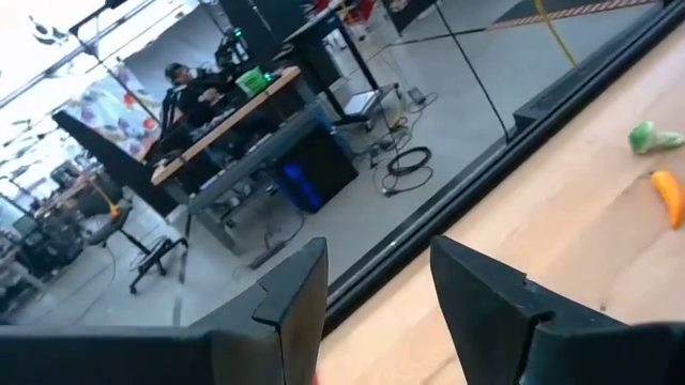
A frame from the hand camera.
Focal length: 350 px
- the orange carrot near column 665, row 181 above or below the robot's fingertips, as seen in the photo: above
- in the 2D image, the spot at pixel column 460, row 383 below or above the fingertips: below
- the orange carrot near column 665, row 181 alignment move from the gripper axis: right: 0.248 m / down: 0.028 m
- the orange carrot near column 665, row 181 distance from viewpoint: 0.278 m
